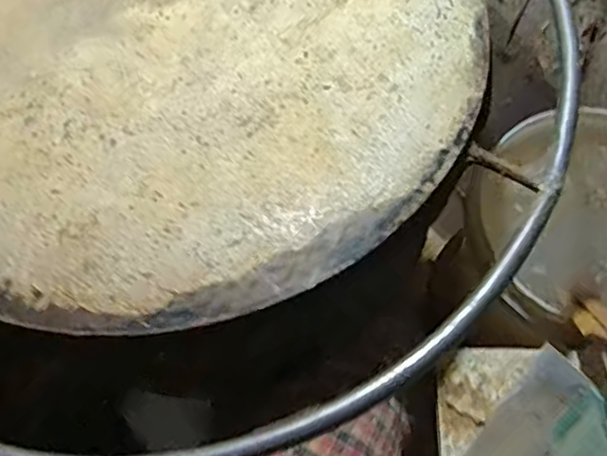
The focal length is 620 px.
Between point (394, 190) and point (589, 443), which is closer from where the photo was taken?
point (589, 443)

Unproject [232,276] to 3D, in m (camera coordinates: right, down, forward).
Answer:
(-0.056, 0.038, 0.501)

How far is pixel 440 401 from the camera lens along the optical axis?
0.628 metres

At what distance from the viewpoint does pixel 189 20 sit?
2.029 ft

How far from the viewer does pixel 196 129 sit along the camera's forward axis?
22.13 inches

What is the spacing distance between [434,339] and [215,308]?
0.177 metres

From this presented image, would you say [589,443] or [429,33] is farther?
[429,33]

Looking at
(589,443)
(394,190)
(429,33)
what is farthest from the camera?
(429,33)

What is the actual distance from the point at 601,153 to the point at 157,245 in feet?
1.924

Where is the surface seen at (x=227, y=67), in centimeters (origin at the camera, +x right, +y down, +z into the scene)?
(-7.2, -15.3, 59.0)

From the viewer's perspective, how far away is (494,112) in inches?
41.93

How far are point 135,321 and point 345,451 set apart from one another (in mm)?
208

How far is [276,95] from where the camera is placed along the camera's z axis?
57.4 cm

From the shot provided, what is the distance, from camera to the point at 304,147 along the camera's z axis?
0.547 m

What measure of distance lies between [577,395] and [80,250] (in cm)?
39.4

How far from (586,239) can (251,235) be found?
17.72 inches

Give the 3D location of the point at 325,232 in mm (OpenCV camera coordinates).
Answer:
(19, 4, 511)

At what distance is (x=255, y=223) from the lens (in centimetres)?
52.0

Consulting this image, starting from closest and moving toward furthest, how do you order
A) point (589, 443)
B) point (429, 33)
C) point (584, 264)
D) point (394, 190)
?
point (589, 443), point (394, 190), point (429, 33), point (584, 264)

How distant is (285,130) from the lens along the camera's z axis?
55.7 cm

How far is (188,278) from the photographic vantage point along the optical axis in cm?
49.9

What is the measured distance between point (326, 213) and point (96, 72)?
0.870 ft
